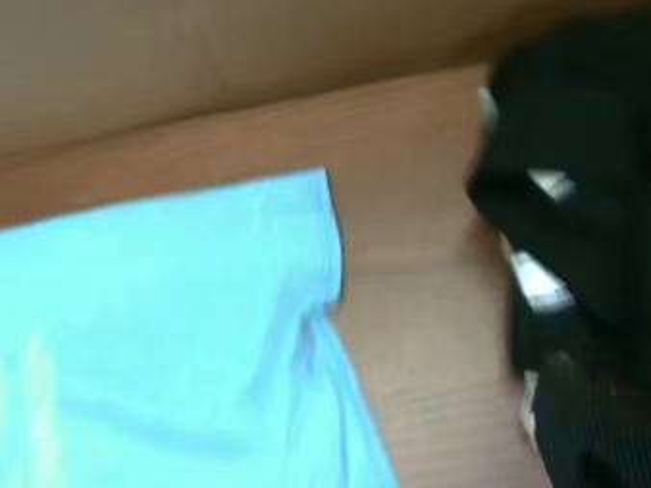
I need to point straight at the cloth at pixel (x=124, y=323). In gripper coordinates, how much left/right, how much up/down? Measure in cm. Move 9.7cm left and 26.3cm down.
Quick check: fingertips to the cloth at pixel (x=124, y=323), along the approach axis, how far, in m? 0.330m forward.
